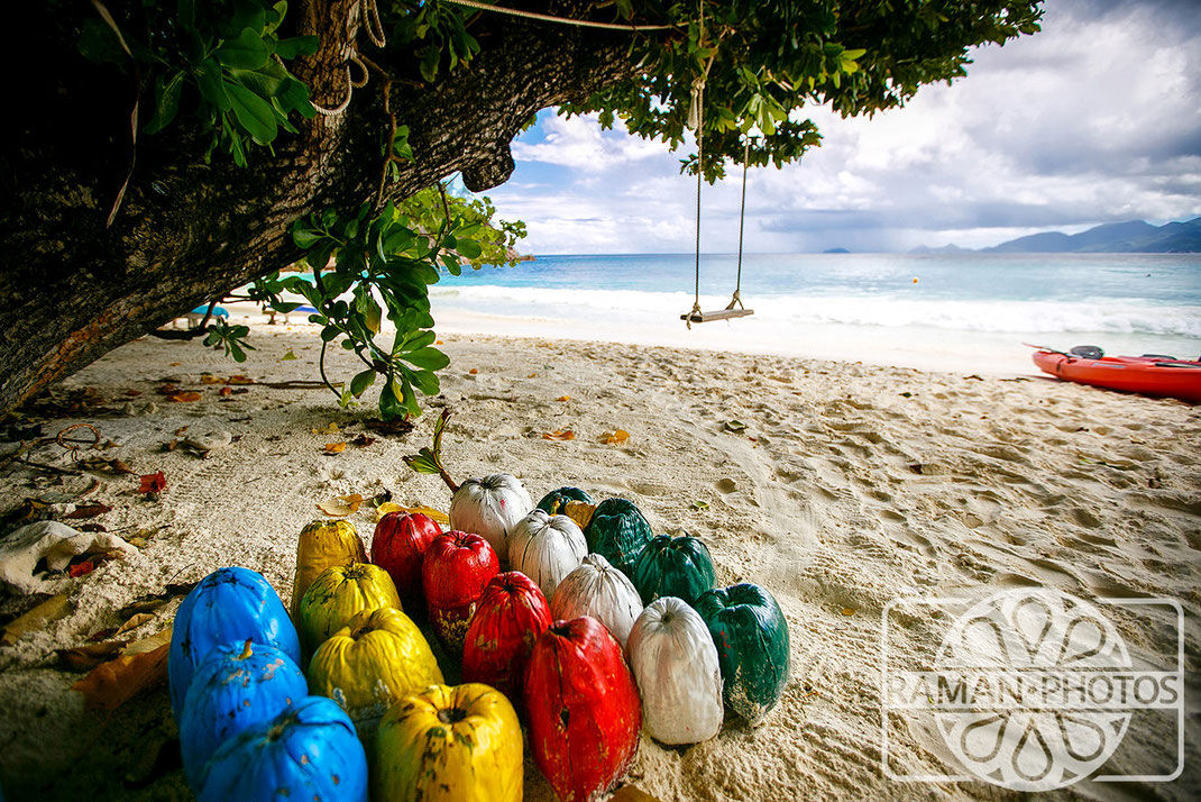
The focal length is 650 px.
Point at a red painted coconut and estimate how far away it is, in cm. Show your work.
Pixel: (504, 632)
Endpoints: (489, 684), (521, 574)
Apparent size = √((521 - 489)² + (684 - 574)²) = 115 px
Actual size ≈ 19.8 cm
Depth = focal length × actual size / apparent size = 650 × 19.8 / 115 = 111.9 cm
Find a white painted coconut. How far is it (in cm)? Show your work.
Pixel: (676, 672)
Endpoints: (662, 597), (689, 743)
Apparent size = √((689 - 662)² + (743 - 597)²) = 148 px
Actual size ≈ 25.3 cm
Depth = focal length × actual size / apparent size = 650 × 25.3 / 148 = 111.1 cm
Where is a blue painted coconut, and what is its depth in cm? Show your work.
Pixel: (226, 625)
Endpoints: (167, 664), (274, 591)
Apparent size = √((274 - 167)² + (664 - 591)²) = 130 px
Actual size ≈ 21.7 cm
Depth = focal length × actual size / apparent size = 650 × 21.7 / 130 = 108.5 cm
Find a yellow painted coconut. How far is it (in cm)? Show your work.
Pixel: (373, 665)
Endpoints: (311, 693), (424, 637)
Apparent size = √((424 - 311)² + (693 - 637)²) = 126 px
Actual size ≈ 20.0 cm
Depth = focal length × actual size / apparent size = 650 × 20.0 / 126 = 103.2 cm
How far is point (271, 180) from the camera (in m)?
1.643
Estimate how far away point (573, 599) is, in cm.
121.1
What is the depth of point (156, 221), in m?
1.500
